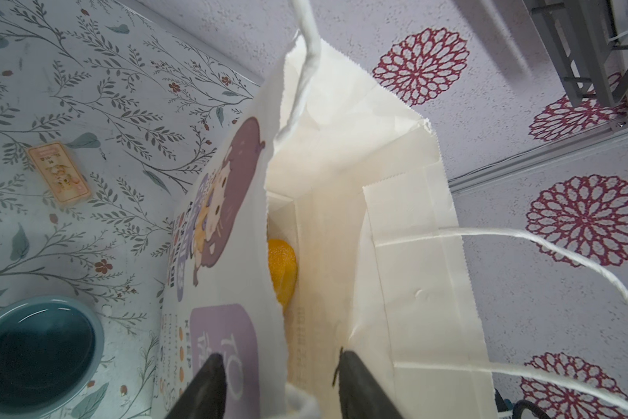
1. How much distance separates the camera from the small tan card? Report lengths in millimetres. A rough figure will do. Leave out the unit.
259
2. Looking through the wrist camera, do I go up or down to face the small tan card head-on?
up
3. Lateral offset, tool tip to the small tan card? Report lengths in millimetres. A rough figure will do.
left 228
